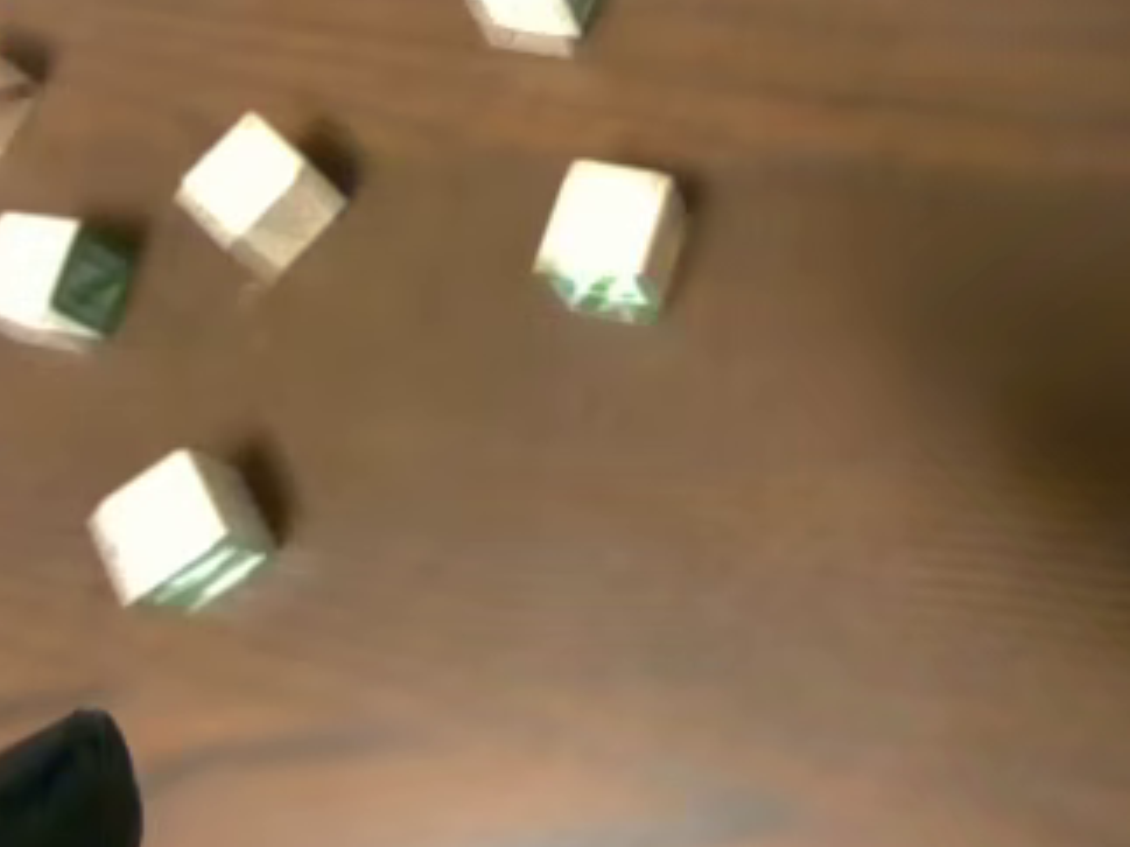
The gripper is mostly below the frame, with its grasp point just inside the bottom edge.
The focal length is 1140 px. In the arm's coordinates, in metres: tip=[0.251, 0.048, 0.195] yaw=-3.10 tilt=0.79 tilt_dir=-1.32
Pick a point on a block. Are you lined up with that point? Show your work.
Block: at (183, 540)
Spot straight below the gripper: (842, 802)
Error right in the image: about -0.174 m
Error up in the image: about 0.065 m
Image right, in the arm's axes = (cos(yaw), sin(yaw)) = (cos(-3.10), sin(-3.10)) = (-0.999, -0.042)
Image up, in the arm's axes = (-sin(yaw), cos(yaw)) = (0.042, -0.999)
Move = error right * image right + error up * image up = -0.174 * (-0.999, -0.042) + 0.065 * (0.042, -0.999) = (0.177, -0.058) m
Goal = tip + move = (0.251, 0.048) + (0.177, -0.058) = (0.428, -0.010) m
Distance to move = sqrt(0.177^2 + (-0.058)^2) = 0.186 m
Lined up (within 0.02 m)? 0.186 >= 0.02, so no
